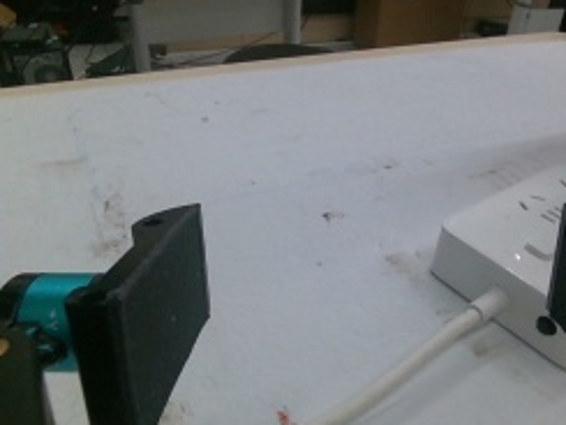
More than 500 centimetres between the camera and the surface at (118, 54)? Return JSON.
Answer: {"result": false}
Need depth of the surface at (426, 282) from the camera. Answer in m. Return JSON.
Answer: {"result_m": 0.249}
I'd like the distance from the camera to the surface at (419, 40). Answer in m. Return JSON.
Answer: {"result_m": 2.633}
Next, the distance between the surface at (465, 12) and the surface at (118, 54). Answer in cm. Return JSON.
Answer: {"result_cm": 179.0}
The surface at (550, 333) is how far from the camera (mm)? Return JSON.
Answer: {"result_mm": 201}
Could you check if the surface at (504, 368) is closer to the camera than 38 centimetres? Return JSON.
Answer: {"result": true}
